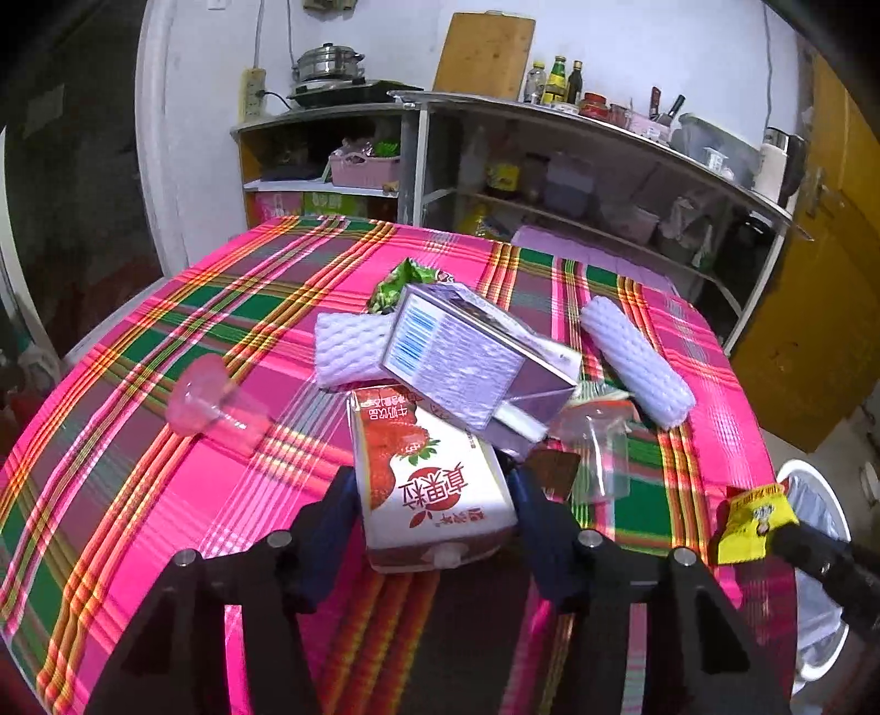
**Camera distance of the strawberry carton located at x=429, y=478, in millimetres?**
Somewhere near 109 mm.

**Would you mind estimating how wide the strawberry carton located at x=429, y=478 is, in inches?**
I'd put it at 1.9 in.

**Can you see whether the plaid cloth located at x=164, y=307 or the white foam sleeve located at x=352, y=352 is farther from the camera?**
The plaid cloth lies farther out.

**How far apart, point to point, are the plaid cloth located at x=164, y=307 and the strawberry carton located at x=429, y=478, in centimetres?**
That's roughly 30.2 cm.

